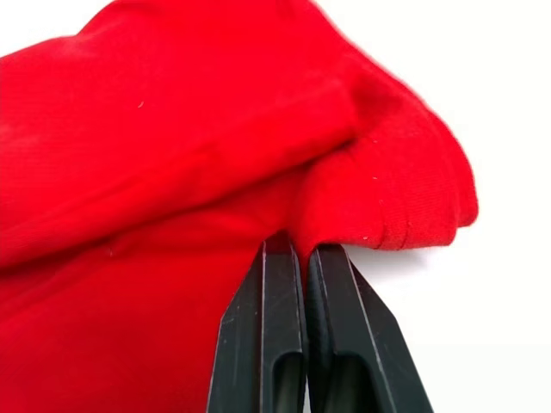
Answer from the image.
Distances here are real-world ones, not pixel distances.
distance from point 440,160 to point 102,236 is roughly 3.8 inches
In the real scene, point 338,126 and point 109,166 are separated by 2.7 inches, point to point.
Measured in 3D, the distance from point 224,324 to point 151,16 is 4.9 inches.
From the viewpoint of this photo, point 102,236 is 3.8 inches away.
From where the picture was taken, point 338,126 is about 3.7 inches away.
